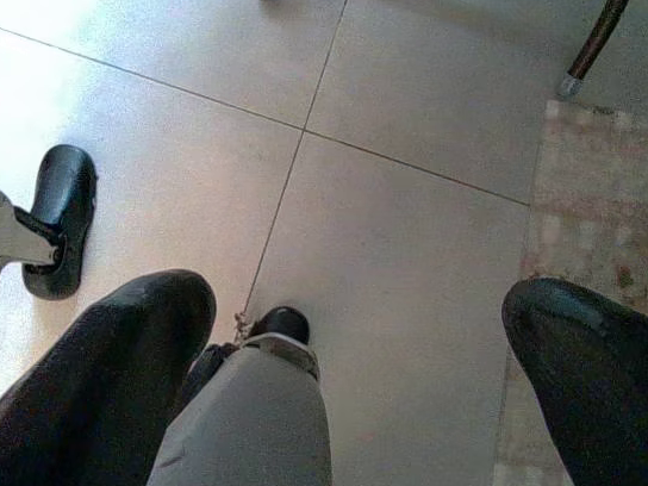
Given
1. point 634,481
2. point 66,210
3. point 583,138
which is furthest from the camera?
point 583,138

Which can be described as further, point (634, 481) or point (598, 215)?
point (598, 215)

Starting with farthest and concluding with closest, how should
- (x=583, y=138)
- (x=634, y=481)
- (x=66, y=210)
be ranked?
(x=583, y=138)
(x=66, y=210)
(x=634, y=481)

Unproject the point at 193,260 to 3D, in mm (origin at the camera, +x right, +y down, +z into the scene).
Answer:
(-168, 23, 610)

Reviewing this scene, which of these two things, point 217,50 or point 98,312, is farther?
point 217,50

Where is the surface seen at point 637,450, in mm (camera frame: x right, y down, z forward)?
(44, 29, 68)

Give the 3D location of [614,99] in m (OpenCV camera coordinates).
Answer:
(0.386, -0.191, 0.643)

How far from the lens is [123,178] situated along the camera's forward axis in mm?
606

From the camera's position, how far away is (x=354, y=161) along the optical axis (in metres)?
0.621

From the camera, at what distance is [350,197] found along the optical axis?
62.2cm

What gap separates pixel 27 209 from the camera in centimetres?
60.2

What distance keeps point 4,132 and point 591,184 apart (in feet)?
2.518

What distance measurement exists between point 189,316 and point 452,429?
0.622 m

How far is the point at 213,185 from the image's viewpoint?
2.008ft

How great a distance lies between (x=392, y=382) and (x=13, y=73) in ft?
2.058

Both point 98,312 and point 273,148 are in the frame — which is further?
point 273,148

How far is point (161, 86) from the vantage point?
0.608 meters

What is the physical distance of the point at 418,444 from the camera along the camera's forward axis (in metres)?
0.632

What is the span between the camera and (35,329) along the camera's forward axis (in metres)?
0.603

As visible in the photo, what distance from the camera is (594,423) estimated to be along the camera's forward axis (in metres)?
0.076

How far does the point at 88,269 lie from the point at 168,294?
0.588 meters

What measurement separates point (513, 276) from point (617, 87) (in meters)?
0.288

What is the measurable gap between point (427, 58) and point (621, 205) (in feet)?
1.068
